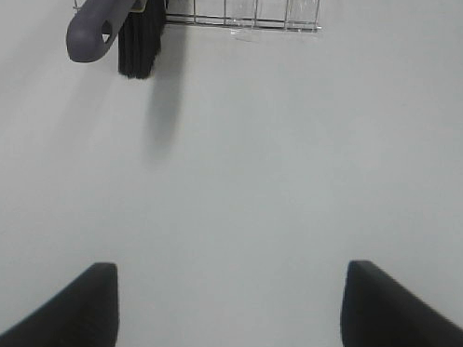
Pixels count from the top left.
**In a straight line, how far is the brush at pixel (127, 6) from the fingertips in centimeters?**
33.4 cm

